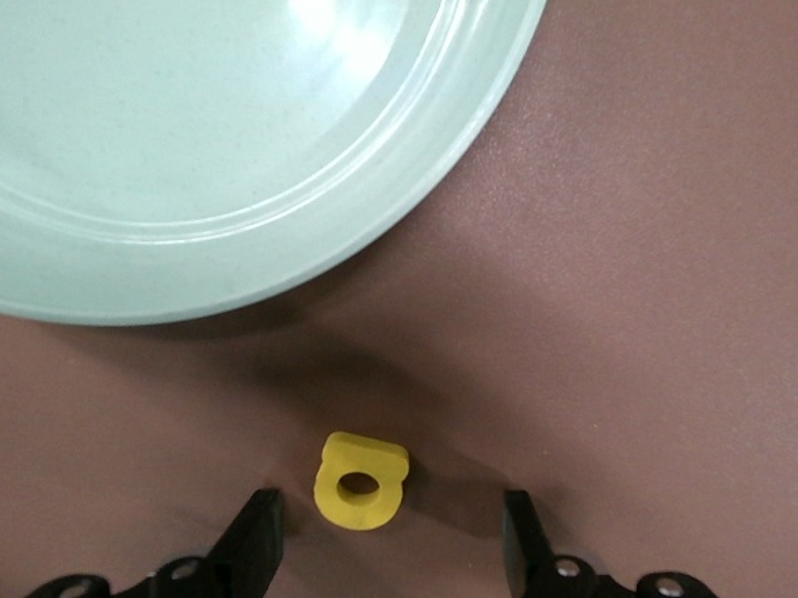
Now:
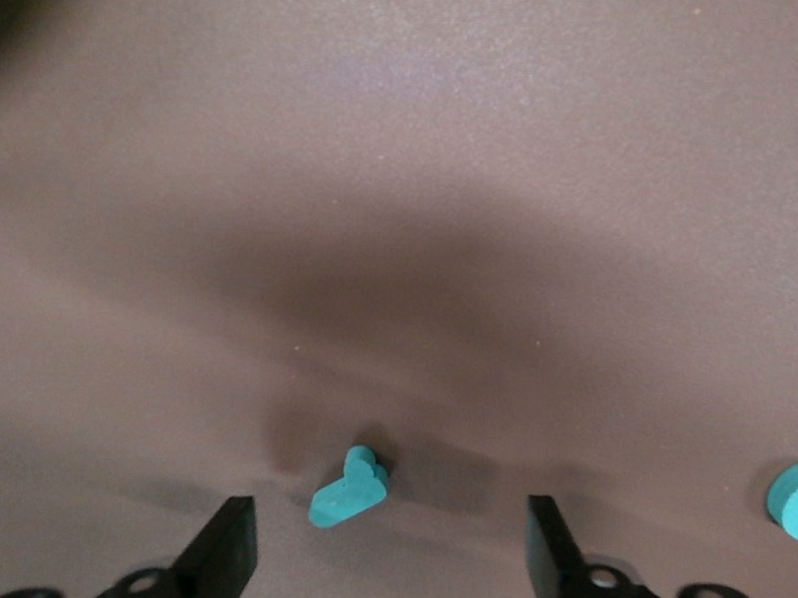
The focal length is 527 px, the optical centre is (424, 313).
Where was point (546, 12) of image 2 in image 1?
[759, 353]
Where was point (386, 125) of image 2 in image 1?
[609, 407]
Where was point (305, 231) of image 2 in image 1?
[513, 474]
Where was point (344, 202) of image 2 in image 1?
[555, 458]
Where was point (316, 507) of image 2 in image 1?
out of view
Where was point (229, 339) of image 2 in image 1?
[413, 549]
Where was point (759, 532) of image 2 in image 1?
out of view
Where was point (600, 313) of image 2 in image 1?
[740, 592]
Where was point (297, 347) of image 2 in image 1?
[471, 568]
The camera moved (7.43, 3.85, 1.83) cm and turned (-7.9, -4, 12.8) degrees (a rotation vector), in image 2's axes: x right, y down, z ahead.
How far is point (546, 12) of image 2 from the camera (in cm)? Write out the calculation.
Same point in image 1: (759, 353)
Lens distortion: small
Without the rotation = (759, 353) rotated by (7.9, 4, -12.8) degrees = (809, 197)
Shift in x = 809 − 546 = 263 px
Pixels from centre = 809 − 424 = 385 px
Depth = (focal length × move right − pixels from centre × move ahead) ÷ shift = (527 × 7.43 − 385 × 1.83) ÷ 263 = (3915.61 − 704.55) ÷ 263 = 3211.06 ÷ 263 = 12.2 cm
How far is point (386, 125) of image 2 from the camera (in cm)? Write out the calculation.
Same point in image 1: (609, 407)
Lens distortion: small
Without the rotation = (609, 407) rotated by (7.9, 4, -12.8) degrees = (658, 288)
Shift in x = 658 − 386 = 272 px
Pixels from centre = 658 − 424 = 234 px
Depth = (focal length × move right − pixels from centre × move ahead) ÷ shift = (527 × 7.43 − 234 × 1.83) ÷ 272 = (3915.61 − 428.22) ÷ 272 = 3487.39 ÷ 272 = 12.8 cm
